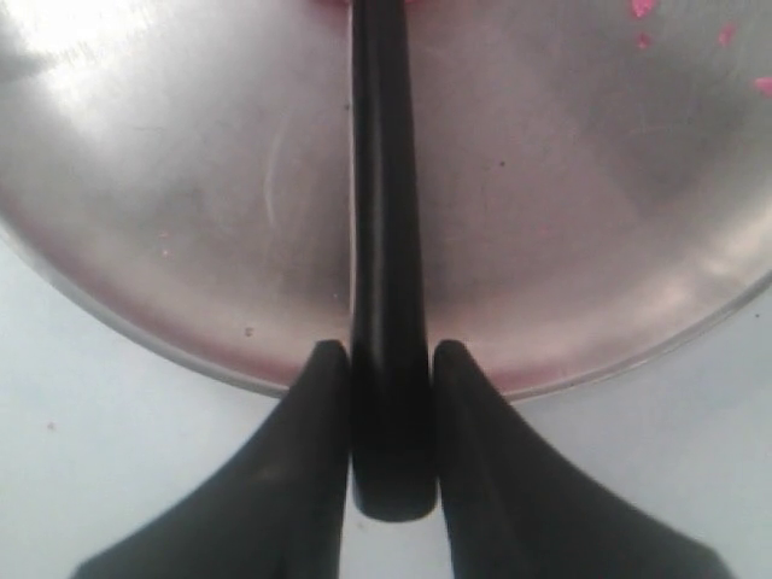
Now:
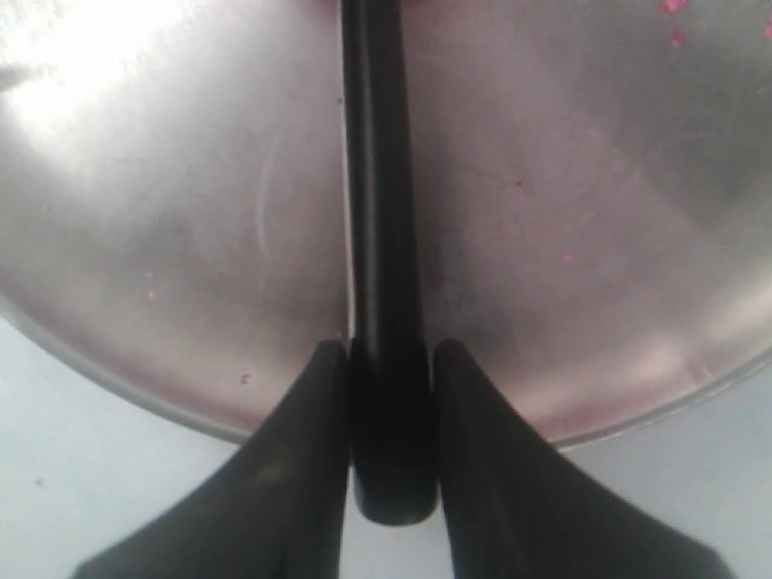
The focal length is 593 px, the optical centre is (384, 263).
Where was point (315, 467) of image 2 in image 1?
on the gripper
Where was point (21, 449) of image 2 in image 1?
[36, 391]
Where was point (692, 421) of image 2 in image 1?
[645, 376]
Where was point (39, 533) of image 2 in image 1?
[48, 471]
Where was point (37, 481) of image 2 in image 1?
[50, 422]
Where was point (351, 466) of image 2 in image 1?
on the gripper
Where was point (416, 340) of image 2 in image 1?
moved
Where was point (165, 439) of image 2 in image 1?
[173, 384]
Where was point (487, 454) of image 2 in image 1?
on the gripper
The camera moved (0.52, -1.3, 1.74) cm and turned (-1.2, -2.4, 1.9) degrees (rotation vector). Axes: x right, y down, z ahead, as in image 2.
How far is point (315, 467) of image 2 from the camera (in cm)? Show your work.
Match in image 1: it moves with the camera, so can't triangulate
Estimated depth ≈ 7.7 cm
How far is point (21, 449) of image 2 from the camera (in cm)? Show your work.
Match in image 1: (36, 391)
Lens distortion: small
Without the rotation = (36, 391) rotated by (1.2, 2.4, -1.9) degrees = (74, 386)
Parallax in y = 386 − 449 = -63 px
Pixels from centre = 386 − 263 = 123 px
Depth = (focal length × move down − pixels from centre × move ahead) / parallax = (593 × (-1.3) − 123 × 1.74) / (-63) = (-770.9 − 214.02) / (-63) = -984.92 / (-63) = 15.6 cm
